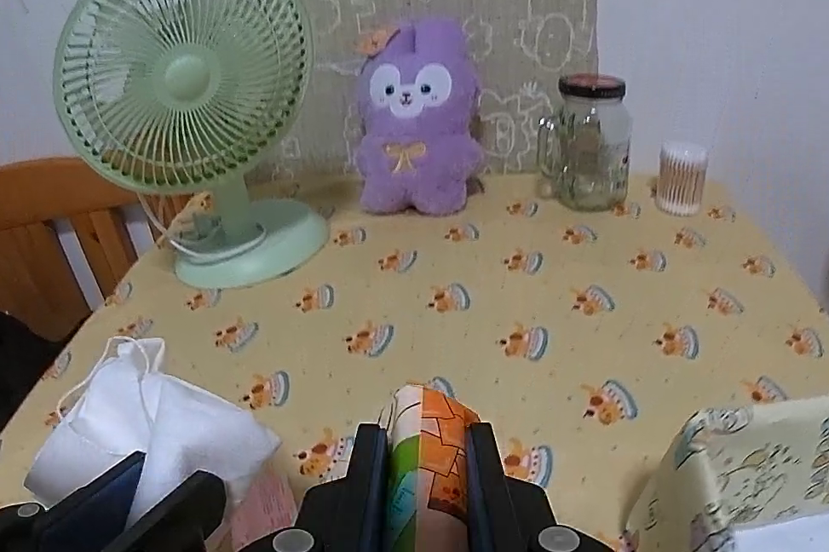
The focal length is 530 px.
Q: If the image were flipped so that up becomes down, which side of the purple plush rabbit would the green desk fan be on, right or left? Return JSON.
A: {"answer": "left"}
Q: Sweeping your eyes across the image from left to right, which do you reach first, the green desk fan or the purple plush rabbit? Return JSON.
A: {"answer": "the green desk fan"}
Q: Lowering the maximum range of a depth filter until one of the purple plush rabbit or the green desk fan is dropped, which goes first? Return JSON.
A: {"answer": "the purple plush rabbit"}
